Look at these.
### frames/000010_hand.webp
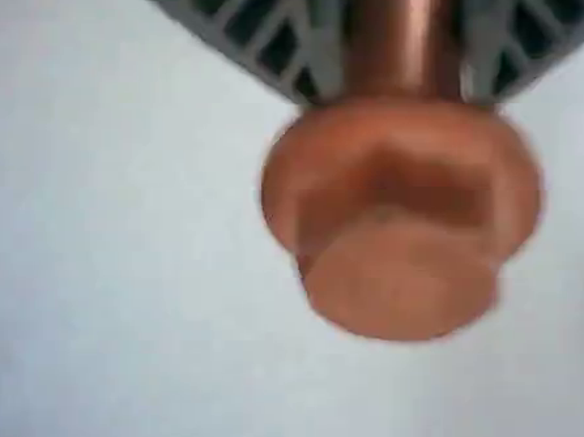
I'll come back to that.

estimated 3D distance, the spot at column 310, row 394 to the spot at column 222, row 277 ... 50 mm
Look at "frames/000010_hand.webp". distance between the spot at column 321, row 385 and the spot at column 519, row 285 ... 60 mm
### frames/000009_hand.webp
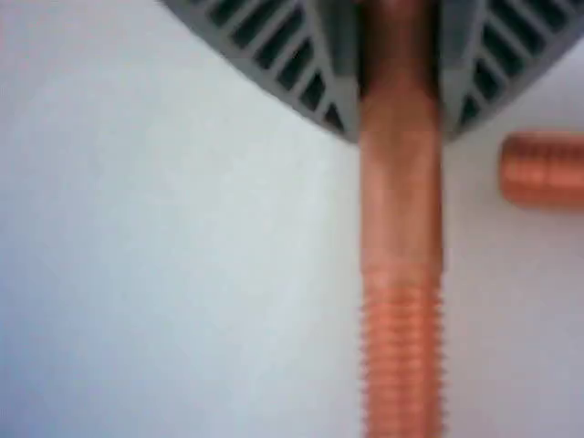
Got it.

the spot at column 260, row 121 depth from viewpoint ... 112 mm
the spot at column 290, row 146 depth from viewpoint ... 114 mm
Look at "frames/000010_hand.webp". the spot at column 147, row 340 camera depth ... 159 mm
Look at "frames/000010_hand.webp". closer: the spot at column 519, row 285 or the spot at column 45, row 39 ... the spot at column 45, row 39
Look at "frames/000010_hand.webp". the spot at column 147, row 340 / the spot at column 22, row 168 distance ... 58 mm
